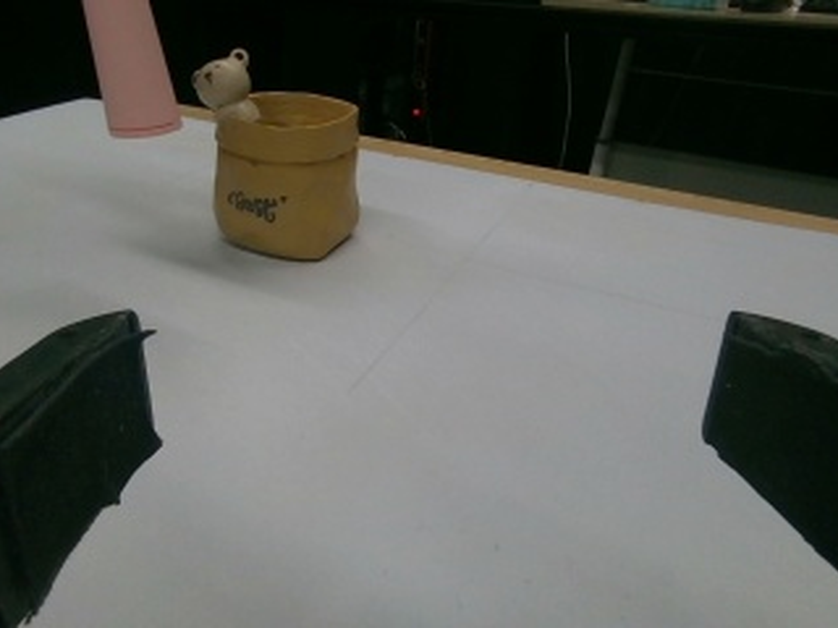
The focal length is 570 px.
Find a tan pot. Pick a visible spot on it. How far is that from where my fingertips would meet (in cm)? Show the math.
Where the fingertips would meet: pixel (423, 357), depth ≈ 11.2 cm
Tan pot: pixel (284, 176), depth ≈ 29.5 cm
Ahead = object depth − fingertip depth = 29.5 − 11.2 = 18.3 cm
Right of the fingertips ≈ -5.7 cm
Down from the fingertips ≈ -8.0 cm
Distance = √(ahead² + right² + down²) = √(18.3² + (-5.7)² + (-8.0)²) = 20.8 cm
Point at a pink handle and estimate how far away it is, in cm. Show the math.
Location: (132, 66)
Edges: (96, 73), (163, 58)
Size in pixels = √((163 − 96)² + (73 − 58)²) = 69 px
True size ≈ 2.8 cm
Depth = focal length × true size ÷ size in pixels = 570 × 2.8 ÷ 69 = 23.1 cm
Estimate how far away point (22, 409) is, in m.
0.061
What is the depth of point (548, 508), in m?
0.184
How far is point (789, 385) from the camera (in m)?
0.076
